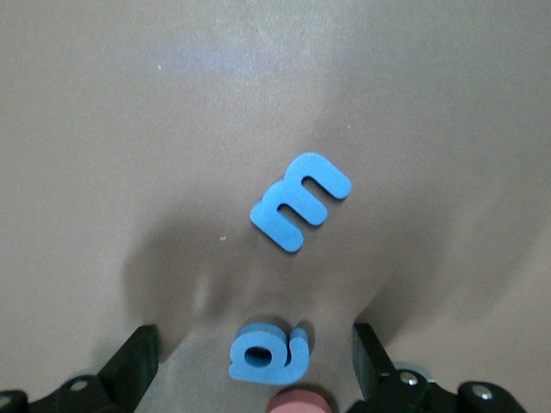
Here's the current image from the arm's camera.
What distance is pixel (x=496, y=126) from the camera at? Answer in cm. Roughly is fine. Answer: 13 cm
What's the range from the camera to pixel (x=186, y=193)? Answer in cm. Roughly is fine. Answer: 14 cm
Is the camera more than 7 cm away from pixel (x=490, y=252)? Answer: yes
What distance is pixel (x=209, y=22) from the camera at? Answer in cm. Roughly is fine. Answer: 12 cm
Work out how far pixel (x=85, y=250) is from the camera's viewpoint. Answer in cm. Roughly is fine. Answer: 14 cm
